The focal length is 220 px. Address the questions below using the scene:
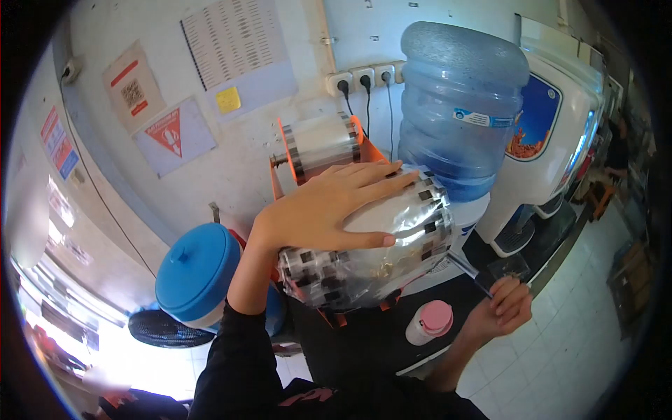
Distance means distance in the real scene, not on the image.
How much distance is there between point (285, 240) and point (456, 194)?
0.362 meters

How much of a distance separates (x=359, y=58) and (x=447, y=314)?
830 millimetres

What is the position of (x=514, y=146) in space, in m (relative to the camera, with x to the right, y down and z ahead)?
(0.484, -0.164, 0.414)

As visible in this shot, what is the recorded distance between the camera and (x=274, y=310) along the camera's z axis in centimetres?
80.4

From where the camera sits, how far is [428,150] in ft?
1.224

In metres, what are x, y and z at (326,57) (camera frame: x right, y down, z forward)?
(-0.031, -0.497, 0.585)

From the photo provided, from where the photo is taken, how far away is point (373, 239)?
0.633 feet

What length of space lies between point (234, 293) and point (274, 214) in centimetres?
16.5

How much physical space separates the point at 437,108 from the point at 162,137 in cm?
84.8

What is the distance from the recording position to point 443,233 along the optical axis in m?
0.221

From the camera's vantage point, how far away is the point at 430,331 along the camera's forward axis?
1.283 ft

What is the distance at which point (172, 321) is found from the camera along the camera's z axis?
2.593 ft

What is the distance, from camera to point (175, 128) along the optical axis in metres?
0.560

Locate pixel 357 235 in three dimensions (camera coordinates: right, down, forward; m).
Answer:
(0.020, 0.025, 0.190)

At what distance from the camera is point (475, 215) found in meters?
0.494

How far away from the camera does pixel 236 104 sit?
60.6 cm

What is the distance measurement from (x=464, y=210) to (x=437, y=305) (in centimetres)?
25.2
